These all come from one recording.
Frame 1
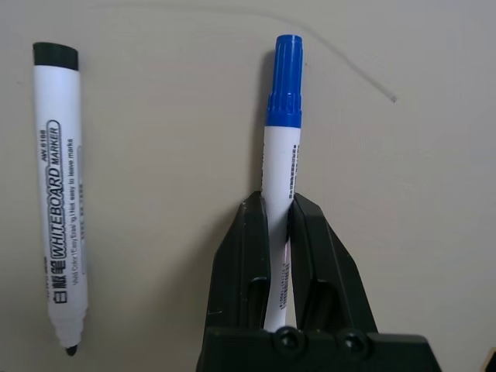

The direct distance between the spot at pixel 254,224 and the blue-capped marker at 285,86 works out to 5.3 centimeters.
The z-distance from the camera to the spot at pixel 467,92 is 13.4 centimeters.
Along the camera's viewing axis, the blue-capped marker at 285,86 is 11.3 centimeters out.
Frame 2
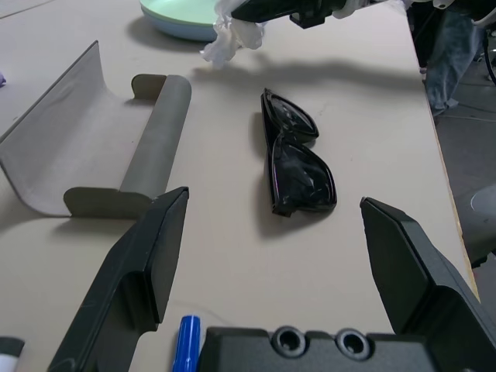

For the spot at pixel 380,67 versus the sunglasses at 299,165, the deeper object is the spot at pixel 380,67.
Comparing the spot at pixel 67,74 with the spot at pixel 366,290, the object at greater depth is the spot at pixel 67,74.
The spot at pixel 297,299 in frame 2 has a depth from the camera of 16.9 centimeters.
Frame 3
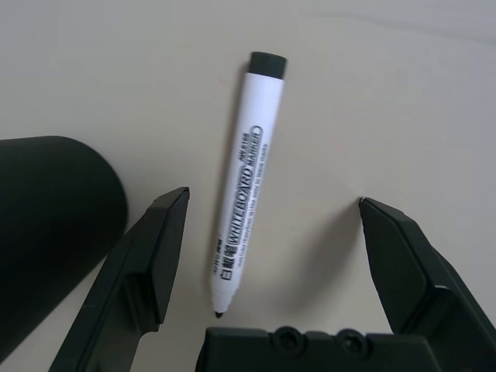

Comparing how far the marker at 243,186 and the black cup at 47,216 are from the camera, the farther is the marker.
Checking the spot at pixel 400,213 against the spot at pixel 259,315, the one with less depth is the spot at pixel 400,213.
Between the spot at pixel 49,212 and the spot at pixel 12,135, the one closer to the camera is the spot at pixel 49,212.
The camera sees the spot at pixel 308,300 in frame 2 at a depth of 16.9 centimeters.
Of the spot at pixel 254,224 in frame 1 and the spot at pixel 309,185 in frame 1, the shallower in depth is the spot at pixel 254,224 in frame 1.
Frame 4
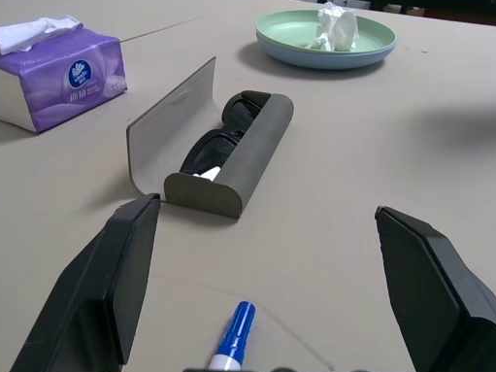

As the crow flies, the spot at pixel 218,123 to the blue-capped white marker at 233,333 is 22.5 centimeters.
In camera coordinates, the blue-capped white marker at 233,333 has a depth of 18.6 centimeters.
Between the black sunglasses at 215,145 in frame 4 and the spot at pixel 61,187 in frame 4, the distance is 12.1 centimeters.
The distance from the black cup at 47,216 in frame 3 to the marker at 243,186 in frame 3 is 6.8 centimeters.
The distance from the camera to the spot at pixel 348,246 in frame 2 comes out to 19.7 centimeters.
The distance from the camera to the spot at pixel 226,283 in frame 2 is 17.4 centimeters.
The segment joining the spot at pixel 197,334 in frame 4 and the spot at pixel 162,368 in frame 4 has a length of 2.4 centimeters.
